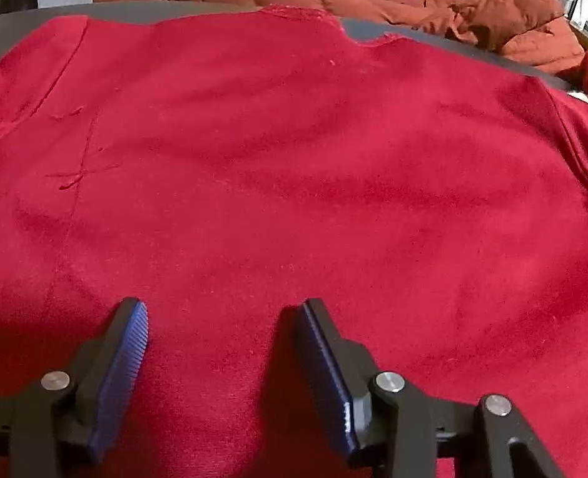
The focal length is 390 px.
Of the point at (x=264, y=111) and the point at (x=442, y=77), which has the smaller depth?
point at (x=264, y=111)
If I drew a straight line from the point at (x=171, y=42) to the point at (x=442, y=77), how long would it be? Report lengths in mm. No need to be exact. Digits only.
187
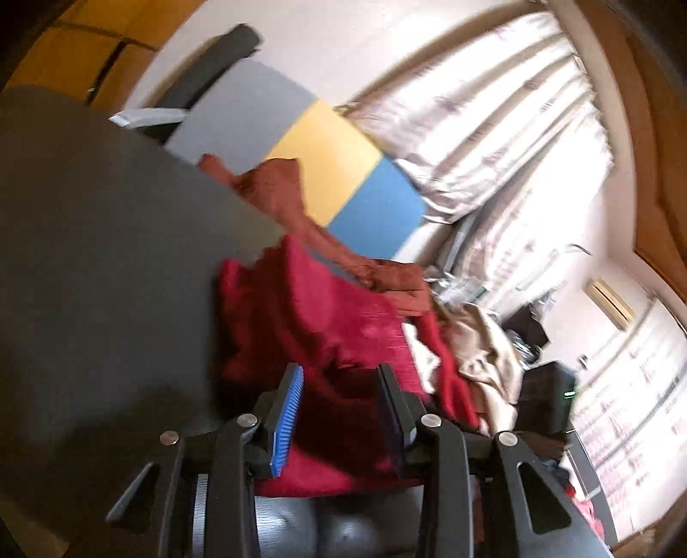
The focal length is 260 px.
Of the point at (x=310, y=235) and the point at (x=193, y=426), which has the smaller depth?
point at (x=193, y=426)
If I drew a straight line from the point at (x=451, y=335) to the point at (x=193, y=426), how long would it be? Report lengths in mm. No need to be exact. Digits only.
593
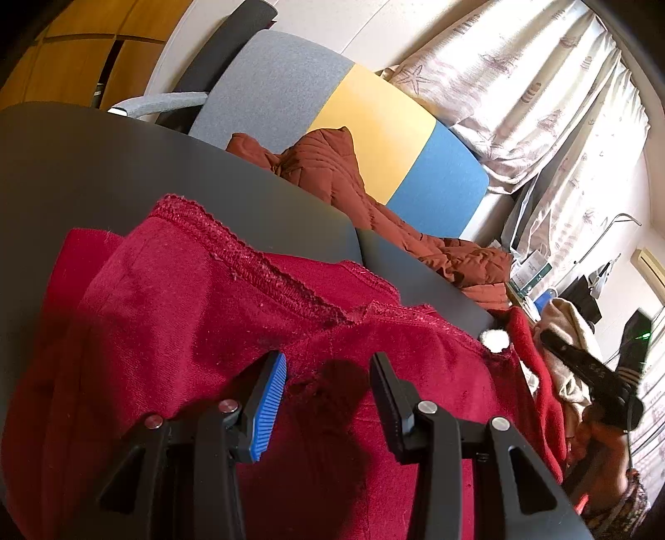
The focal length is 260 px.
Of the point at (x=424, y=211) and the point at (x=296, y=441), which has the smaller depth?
point at (x=296, y=441)
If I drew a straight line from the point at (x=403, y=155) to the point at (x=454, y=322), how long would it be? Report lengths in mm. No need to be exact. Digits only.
698
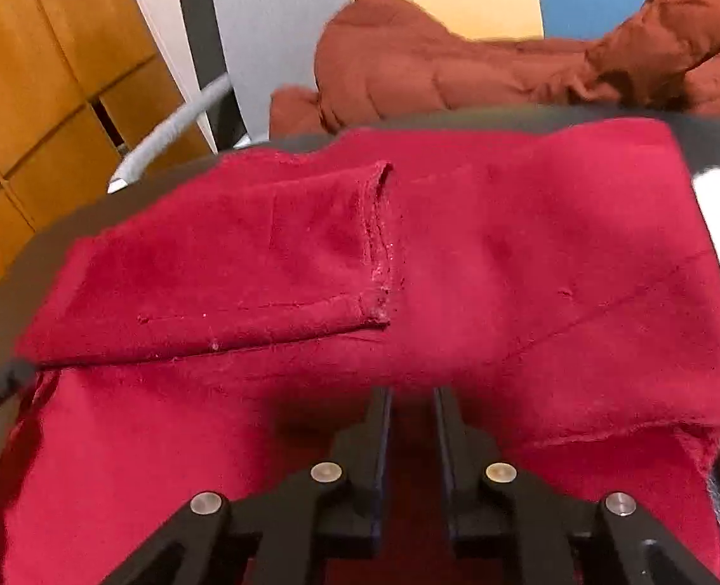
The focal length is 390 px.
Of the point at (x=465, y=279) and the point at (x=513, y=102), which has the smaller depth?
point at (x=465, y=279)
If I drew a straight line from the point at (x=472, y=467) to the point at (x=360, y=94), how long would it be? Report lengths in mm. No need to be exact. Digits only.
507
